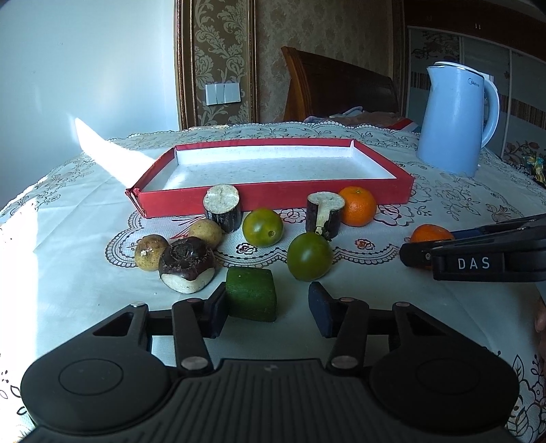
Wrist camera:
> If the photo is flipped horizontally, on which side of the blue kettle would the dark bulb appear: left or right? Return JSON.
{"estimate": "right"}
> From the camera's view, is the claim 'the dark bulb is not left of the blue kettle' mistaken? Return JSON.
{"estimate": "yes"}
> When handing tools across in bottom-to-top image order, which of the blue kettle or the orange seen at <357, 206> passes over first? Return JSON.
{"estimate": "the orange"}
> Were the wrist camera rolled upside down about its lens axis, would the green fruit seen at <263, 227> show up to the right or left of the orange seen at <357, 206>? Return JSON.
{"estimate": "right"}
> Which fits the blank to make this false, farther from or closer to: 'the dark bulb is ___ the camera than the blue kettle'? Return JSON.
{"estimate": "farther from"}
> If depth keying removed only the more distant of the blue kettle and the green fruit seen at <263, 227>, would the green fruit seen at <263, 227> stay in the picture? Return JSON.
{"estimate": "yes"}
